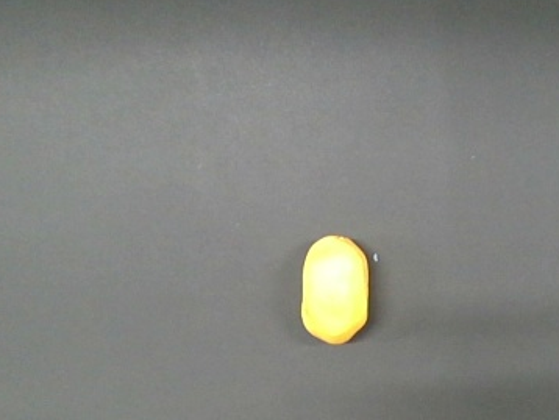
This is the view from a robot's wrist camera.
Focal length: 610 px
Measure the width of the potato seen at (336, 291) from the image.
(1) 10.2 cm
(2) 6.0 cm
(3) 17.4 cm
(2)
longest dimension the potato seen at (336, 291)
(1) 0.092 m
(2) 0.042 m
(1)
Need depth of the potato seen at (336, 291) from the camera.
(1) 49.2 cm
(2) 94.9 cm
(1)
